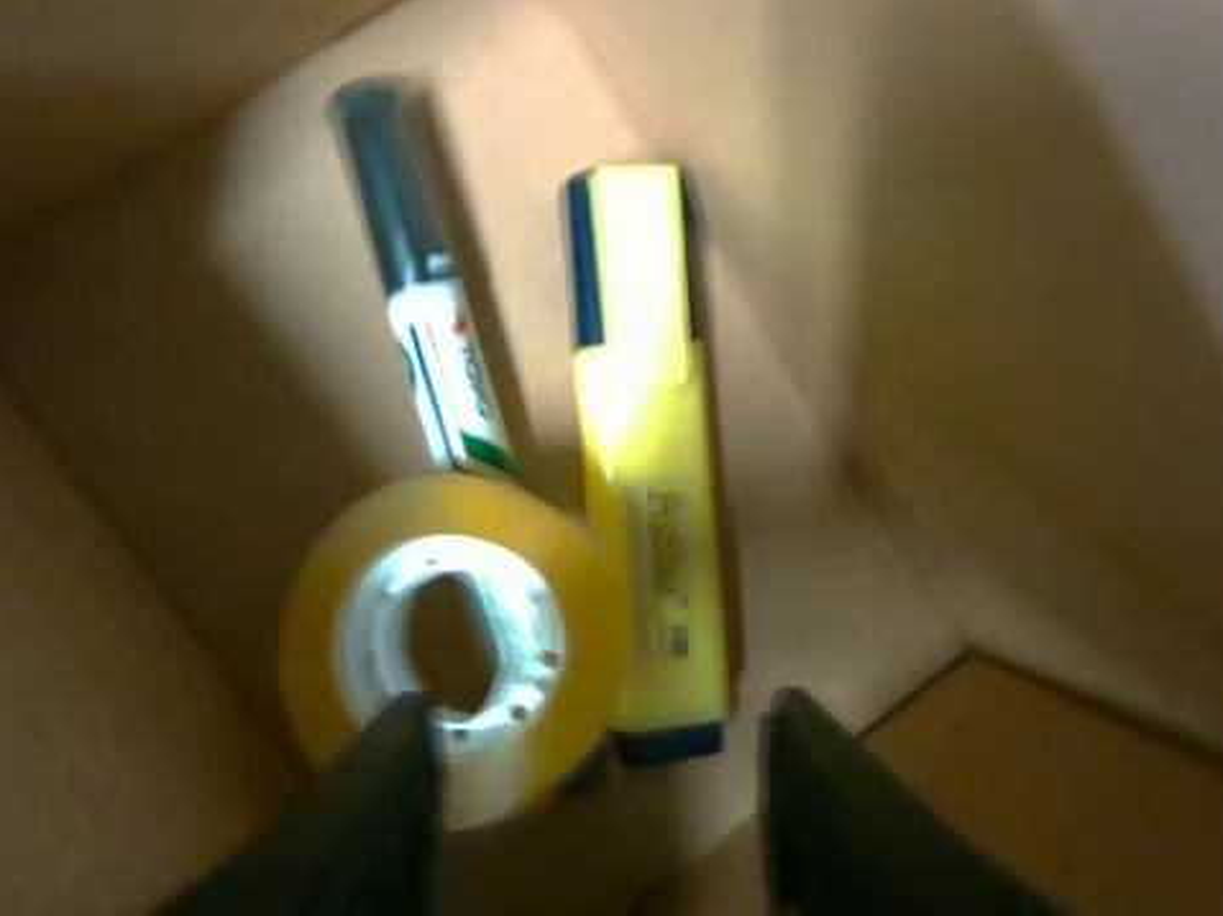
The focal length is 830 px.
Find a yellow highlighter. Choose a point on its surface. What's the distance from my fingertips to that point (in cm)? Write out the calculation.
Where the fingertips would meet: pixel (597, 757), depth ≈ 9.5 cm
Yellow highlighter: pixel (638, 367), depth ≈ 15.6 cm
Forward = object depth - fingertip depth = 15.6 - 9.5 = 6.1 cm
Right of the fingertips ≈ 0.8 cm
Down from the fingertips ≈ -5.1 cm
Straight-line distance = √(forward² + right² + down²) = √(6.1² + 0.8² + (-5.1)²) = 8.0 cm
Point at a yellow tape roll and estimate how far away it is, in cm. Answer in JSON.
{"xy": [449, 523], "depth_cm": 13.5}
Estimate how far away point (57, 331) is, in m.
0.153
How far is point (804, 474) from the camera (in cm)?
18.0
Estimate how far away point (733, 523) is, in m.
0.178
